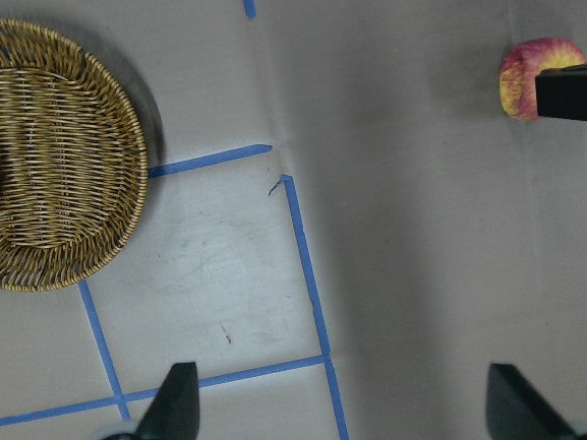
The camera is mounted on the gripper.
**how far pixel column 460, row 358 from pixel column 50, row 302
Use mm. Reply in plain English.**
distance from pixel column 460, row 358 to pixel column 50, row 302 is roughly 445 millimeters

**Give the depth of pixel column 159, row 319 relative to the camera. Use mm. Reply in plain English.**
The estimated depth of pixel column 159, row 319 from the camera is 510 millimeters.

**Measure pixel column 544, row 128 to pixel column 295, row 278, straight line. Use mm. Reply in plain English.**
A string stretched from pixel column 544, row 128 to pixel column 295, row 278 would measure 290 millimeters.

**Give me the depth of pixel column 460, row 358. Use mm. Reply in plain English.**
From where the picture was taken, pixel column 460, row 358 is about 516 millimeters away.

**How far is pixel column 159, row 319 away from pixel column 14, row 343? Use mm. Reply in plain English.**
The distance separating pixel column 159, row 319 and pixel column 14, row 343 is roughly 162 millimeters.

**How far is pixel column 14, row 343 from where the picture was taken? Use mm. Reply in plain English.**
The camera sees pixel column 14, row 343 at a depth of 519 millimeters.

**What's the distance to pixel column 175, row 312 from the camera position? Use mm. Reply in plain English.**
From the look of it, pixel column 175, row 312 is 508 millimeters from the camera.

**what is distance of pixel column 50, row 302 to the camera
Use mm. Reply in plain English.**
The distance from the camera to pixel column 50, row 302 is 507 millimeters.

